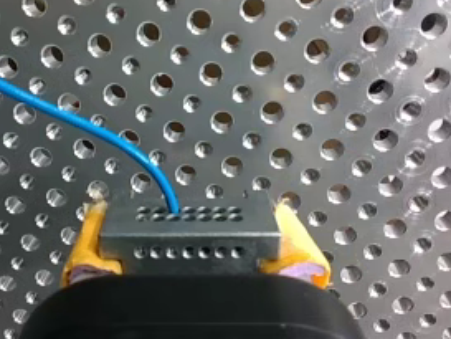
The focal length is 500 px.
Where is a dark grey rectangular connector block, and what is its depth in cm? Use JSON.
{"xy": [210, 240], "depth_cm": 10.8}
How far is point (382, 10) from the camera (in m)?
0.177
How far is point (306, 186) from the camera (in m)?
0.206
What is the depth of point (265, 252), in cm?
11.1
